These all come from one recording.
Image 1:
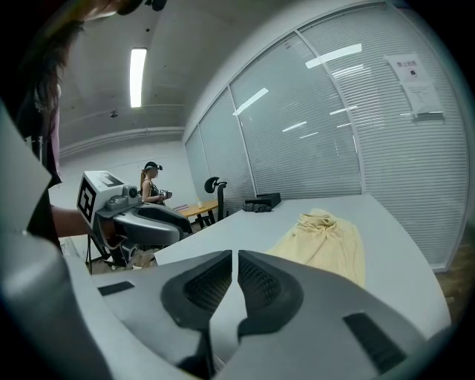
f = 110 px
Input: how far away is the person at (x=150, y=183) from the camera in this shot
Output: about 1.43 m
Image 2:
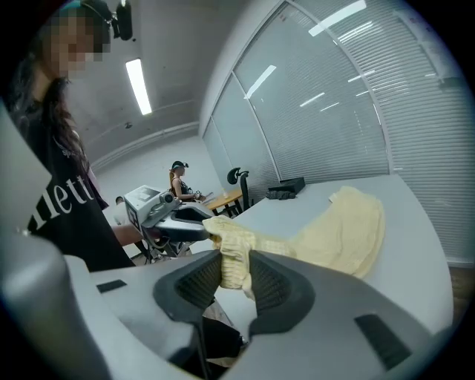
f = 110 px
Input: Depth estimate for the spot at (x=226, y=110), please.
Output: about 1.55 m
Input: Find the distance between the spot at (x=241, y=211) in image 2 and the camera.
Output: about 1.80 m
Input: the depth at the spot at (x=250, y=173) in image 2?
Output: about 1.79 m
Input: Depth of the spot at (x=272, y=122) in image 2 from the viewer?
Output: about 1.04 m
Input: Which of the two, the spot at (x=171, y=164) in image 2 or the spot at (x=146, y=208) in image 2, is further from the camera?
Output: the spot at (x=171, y=164) in image 2
